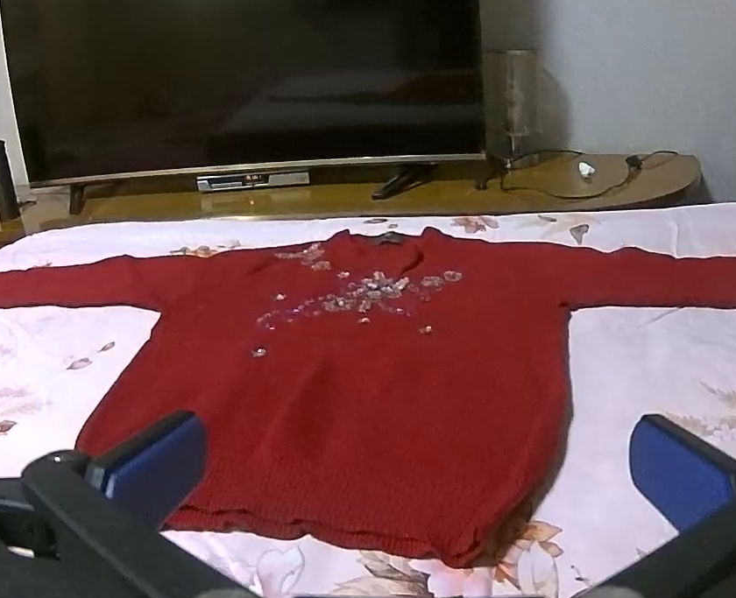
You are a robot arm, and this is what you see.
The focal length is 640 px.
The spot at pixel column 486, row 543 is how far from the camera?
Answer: It's 37.7 centimetres away.
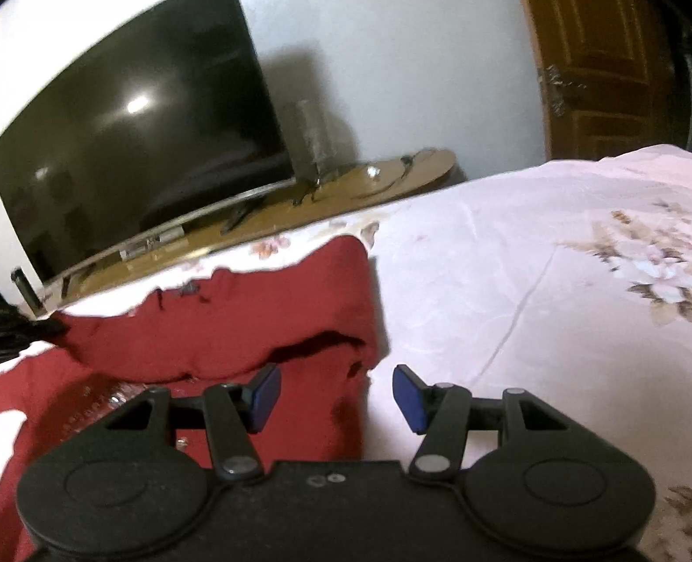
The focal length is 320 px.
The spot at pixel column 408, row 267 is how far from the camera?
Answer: It's 32.9 centimetres away.
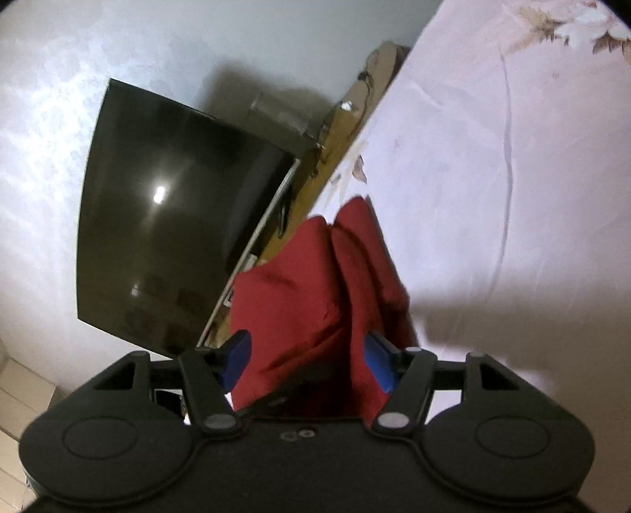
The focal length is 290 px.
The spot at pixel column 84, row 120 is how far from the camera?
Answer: It's 87.1 centimetres away.
